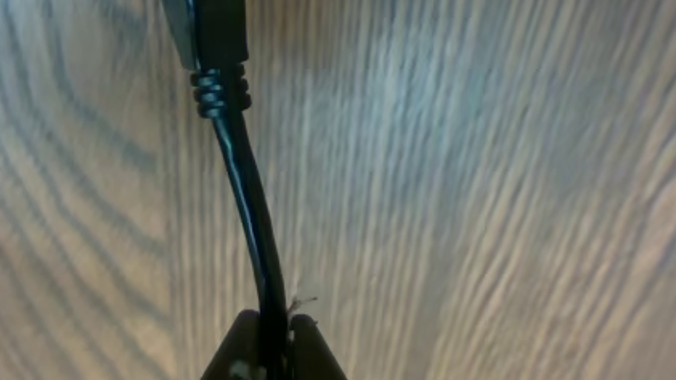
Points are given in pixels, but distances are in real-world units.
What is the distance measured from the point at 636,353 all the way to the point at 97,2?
0.703 ft

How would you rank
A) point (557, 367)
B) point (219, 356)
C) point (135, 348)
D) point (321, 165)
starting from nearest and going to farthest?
point (219, 356) → point (321, 165) → point (135, 348) → point (557, 367)

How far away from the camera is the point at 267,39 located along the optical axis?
0.418 ft

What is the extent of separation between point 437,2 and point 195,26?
0.253 feet

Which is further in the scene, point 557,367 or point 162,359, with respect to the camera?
point 557,367

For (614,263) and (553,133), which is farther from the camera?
(614,263)

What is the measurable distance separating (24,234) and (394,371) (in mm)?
134

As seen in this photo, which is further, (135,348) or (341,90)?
(135,348)

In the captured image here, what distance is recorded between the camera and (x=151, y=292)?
0.541 feet

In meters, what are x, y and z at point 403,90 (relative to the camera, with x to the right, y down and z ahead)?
(0.017, -0.026, 0.139)

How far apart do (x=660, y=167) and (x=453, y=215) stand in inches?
2.41

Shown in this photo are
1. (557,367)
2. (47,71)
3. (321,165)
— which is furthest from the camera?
(557,367)

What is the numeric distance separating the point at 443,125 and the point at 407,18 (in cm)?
3.2

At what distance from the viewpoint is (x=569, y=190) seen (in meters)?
0.16

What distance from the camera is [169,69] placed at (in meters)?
0.13

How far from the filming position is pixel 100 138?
0.443 ft

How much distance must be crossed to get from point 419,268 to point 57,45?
124 millimetres

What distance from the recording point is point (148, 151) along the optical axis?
13.9 cm

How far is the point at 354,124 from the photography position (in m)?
0.14

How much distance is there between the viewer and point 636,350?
0.20 m

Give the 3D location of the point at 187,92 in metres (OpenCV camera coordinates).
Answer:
(-0.039, -0.026, 0.132)

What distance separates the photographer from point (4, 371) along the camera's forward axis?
0.18 m

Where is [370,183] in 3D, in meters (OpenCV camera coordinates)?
(0.009, -0.002, 0.153)
